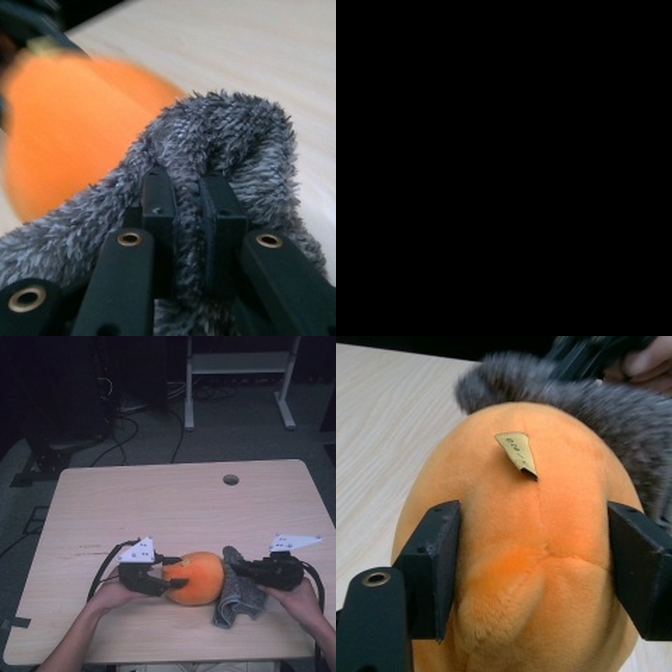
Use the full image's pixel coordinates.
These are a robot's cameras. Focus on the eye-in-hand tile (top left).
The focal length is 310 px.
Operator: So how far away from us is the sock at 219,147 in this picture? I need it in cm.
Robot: 9.5 centimetres
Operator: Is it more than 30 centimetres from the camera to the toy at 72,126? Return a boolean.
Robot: false
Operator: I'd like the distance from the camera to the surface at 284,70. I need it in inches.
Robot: 11.5 inches
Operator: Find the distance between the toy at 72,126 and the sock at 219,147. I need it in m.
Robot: 0.081 metres
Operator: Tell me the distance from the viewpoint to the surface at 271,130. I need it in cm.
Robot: 9.8 centimetres
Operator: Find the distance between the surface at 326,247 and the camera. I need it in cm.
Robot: 17.0 centimetres
